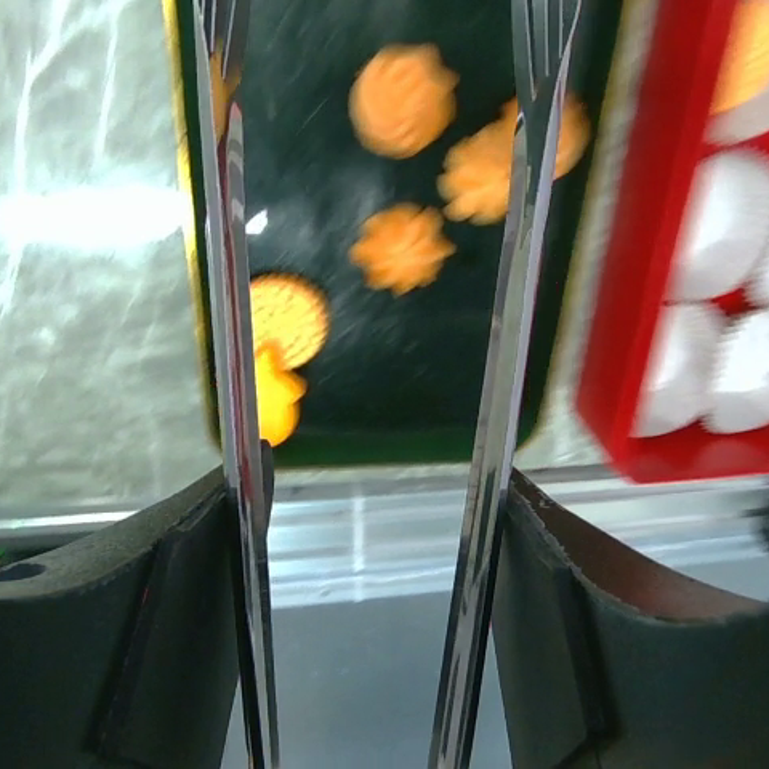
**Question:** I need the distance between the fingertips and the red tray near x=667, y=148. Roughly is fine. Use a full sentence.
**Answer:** Distance from the claw tips to the red tray near x=667, y=148 is estimated at 21 cm.

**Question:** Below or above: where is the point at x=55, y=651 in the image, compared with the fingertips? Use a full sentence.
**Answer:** The point at x=55, y=651 appears below the fingertips in the image.

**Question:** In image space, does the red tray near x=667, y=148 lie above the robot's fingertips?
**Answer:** Yes.

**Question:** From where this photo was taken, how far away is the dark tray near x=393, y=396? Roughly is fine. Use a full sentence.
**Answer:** Measured from the camera, the dark tray near x=393, y=396 is 35 cm away.

